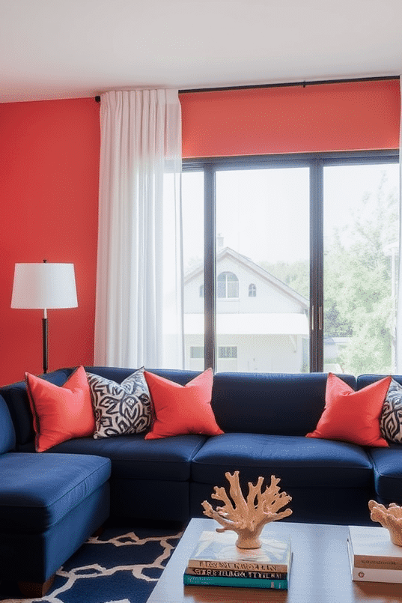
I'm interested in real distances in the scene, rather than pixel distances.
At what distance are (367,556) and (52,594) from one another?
5.06 feet

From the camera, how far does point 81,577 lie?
114 inches

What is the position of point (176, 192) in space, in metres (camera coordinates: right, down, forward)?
(-0.18, -0.83, 4.69)

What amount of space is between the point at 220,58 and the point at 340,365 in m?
2.35

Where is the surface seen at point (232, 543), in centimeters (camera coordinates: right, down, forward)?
(11, 87, 213)

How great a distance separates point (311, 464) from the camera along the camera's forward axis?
3.22 metres

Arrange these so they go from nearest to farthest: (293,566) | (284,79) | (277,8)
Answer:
(293,566), (277,8), (284,79)

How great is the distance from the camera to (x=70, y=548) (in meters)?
2.92

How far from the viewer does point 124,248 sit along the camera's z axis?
4716 millimetres

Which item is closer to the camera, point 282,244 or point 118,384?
point 118,384

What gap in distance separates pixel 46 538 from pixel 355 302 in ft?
9.24

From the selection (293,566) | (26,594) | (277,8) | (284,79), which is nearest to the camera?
(293,566)

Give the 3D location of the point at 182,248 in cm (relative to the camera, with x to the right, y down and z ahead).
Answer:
(-13, -40, 466)

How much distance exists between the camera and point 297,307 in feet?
15.2

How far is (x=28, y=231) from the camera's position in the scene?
507 cm

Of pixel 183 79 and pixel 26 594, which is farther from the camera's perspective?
pixel 183 79

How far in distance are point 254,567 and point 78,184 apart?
12.2 feet

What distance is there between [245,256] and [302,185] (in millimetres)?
700

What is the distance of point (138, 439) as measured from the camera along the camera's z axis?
3698mm

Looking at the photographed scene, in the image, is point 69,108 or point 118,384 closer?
point 118,384

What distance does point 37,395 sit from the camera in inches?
144

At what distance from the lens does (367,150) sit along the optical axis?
451cm

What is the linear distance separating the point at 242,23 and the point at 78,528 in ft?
9.59
